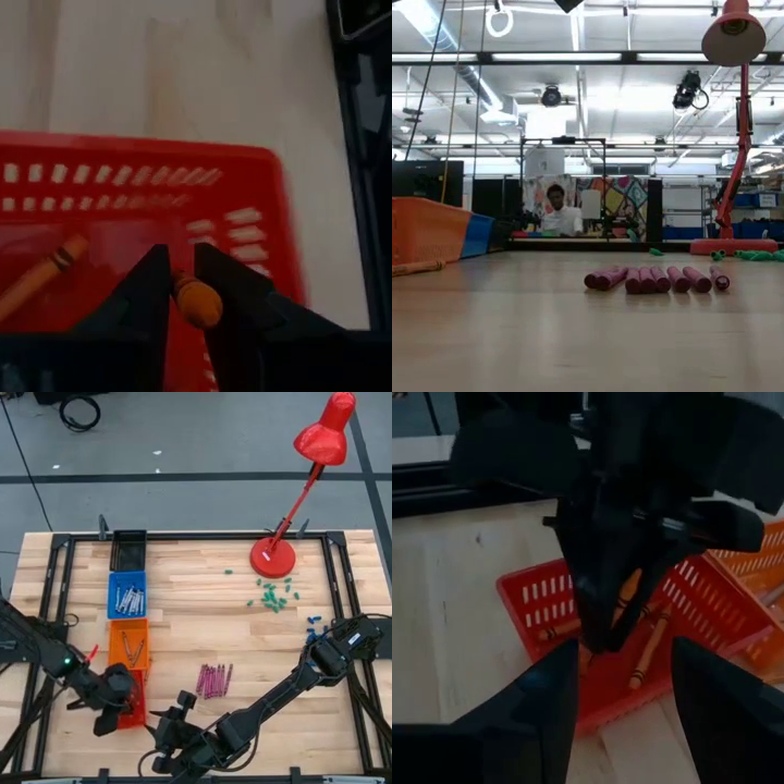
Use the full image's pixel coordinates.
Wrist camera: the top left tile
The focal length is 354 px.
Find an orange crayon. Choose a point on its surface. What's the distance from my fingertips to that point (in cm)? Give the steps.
Where the fingertips would meet: pixel (186, 260), depth ≈ 11.0 cm
Orange crayon: pixel (193, 302), depth ≈ 7.3 cm
Ahead = object depth - fingertip depth = 7.3 - 11.0 = -3.7 cm
Right of the fingertips ≈ -0.2 cm
Down from the fingertips ≈ 0.2 cm
Total distance = sqrt(ahead^2 + right^2 + down^2) = sqrt((-3.7)^2 + (-0.2)^2 + 0.2^2) = 3.7 cm
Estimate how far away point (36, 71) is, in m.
0.160
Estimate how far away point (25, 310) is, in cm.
13.6
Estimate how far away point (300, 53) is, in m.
0.245
